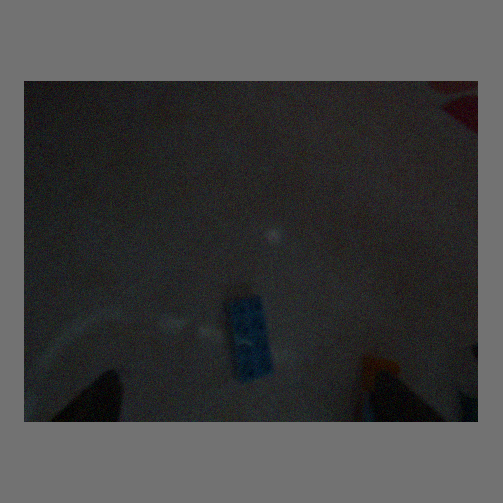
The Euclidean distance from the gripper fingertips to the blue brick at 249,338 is 14.0 cm.
